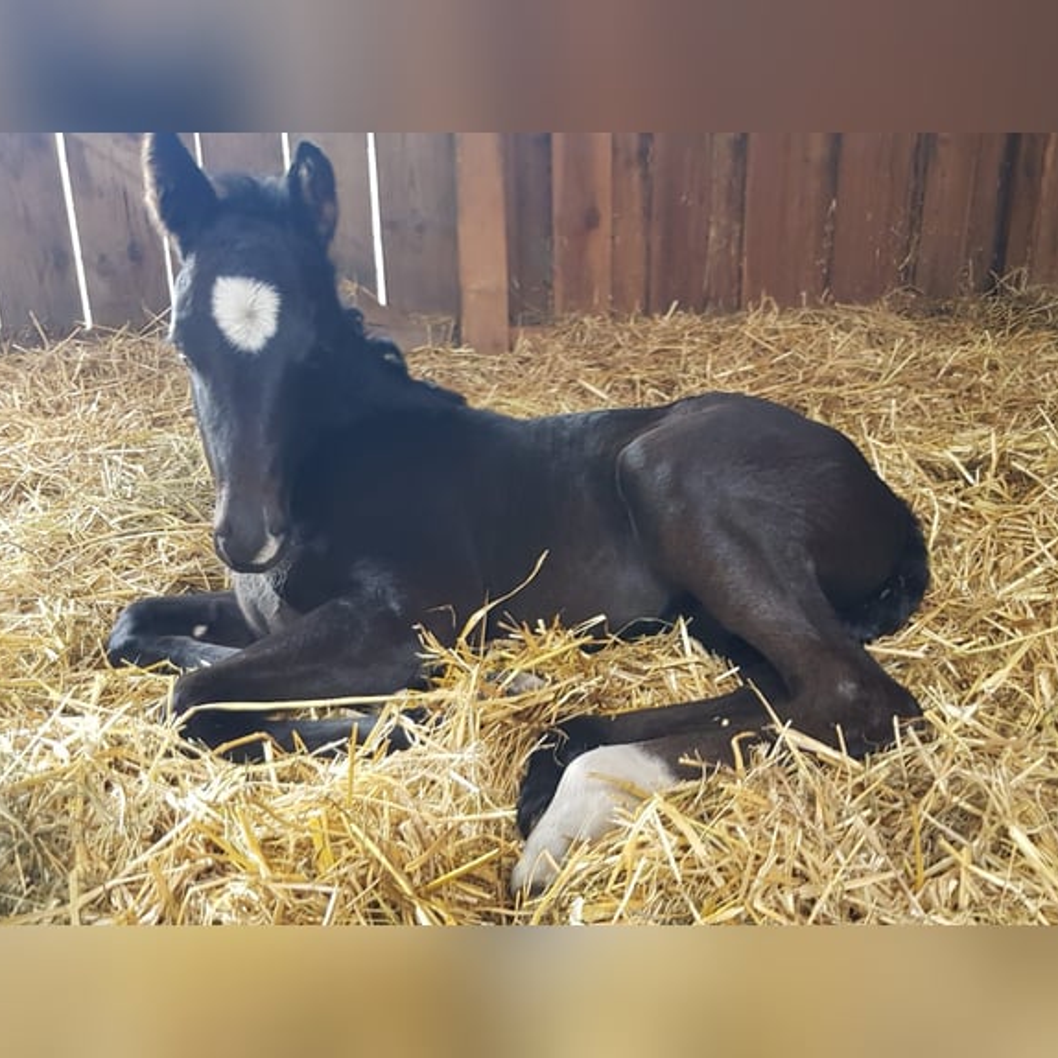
### 0.9 metres — is the foal at (478, 522) closer than that to the camera?
no

### Camera-to-spot at (26, 668) range (m)?
1.60 metres, roughly.

### depth of the spot at (574, 423)
Give it in m.
I'd estimate 1.86 metres.

### Distance of the spot at (26, 668) relative to the foal at (478, 522) (m)?
Best guess: 0.60 metres.

### Going by depth from the camera, is the spot at (708, 445) the nearer one relative to the spot at (74, 734)?
no

### What's the length of the vector from the spot at (574, 423) to the spot at (708, 445) (m)?
Roughly 0.19 metres.

